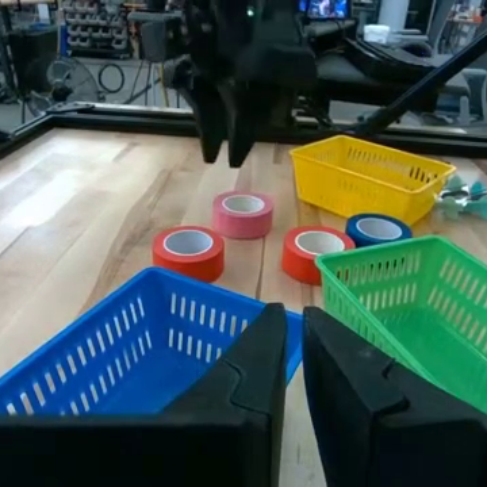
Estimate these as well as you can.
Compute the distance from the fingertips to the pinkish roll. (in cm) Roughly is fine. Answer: 34 cm.
